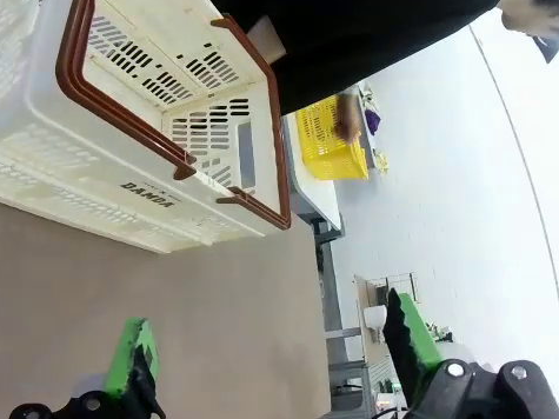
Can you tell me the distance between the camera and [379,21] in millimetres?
791

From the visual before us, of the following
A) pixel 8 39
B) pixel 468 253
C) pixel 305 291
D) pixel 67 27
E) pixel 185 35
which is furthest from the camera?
pixel 468 253

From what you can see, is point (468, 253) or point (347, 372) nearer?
point (347, 372)

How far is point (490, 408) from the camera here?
0.10 m

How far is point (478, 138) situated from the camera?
4.46 meters

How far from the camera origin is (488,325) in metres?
3.96

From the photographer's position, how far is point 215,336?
0.71 meters

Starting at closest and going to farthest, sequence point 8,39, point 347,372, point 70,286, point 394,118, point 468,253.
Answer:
1. point 8,39
2. point 70,286
3. point 347,372
4. point 468,253
5. point 394,118

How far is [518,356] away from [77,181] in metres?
4.56

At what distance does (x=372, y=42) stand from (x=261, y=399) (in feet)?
2.52

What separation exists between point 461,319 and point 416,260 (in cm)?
82.0

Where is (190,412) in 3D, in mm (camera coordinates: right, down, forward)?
(-133, 308, 586)

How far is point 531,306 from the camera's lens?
379.8cm

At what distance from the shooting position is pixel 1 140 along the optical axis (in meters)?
0.25

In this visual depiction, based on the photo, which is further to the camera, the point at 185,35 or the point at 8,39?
the point at 185,35

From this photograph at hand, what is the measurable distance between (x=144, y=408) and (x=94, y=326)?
396 mm

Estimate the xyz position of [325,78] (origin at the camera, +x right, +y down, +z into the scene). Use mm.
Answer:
(101, -284, 893)

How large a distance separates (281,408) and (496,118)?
456.8 centimetres

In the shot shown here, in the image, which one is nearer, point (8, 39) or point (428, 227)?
point (8, 39)

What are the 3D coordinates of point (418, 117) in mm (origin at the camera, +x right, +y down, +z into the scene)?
(1661, -1096, 4827)

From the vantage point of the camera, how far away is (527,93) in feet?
14.04

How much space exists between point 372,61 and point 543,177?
4.14 metres

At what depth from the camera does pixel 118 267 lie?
1.704ft
